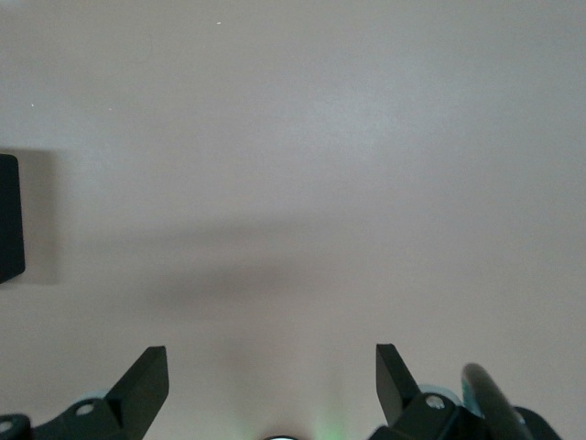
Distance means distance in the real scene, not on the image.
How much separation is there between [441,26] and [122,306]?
2.508 ft

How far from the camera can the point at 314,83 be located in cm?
60.2

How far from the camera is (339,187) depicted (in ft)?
2.068

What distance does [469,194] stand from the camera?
0.622 m

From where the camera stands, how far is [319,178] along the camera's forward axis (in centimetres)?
62.9

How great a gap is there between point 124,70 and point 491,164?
659mm

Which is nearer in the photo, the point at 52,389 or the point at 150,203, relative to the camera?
the point at 150,203

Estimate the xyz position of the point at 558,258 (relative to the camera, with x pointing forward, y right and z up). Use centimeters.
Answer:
(63.3, 47.4, -6.6)

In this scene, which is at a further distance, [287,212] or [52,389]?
[52,389]

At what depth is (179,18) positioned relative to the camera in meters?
0.593

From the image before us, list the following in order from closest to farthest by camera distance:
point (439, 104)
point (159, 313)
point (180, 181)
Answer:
point (439, 104)
point (180, 181)
point (159, 313)

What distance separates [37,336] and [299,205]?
591mm

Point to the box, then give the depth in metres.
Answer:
(8, 215), 0.619 metres

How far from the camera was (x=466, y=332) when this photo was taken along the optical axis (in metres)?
0.665

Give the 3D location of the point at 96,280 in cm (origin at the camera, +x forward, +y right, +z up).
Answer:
(68.0, -38.4, -11.3)

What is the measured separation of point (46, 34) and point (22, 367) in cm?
64.4

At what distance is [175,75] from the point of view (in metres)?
0.610

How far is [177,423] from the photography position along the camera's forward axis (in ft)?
2.383
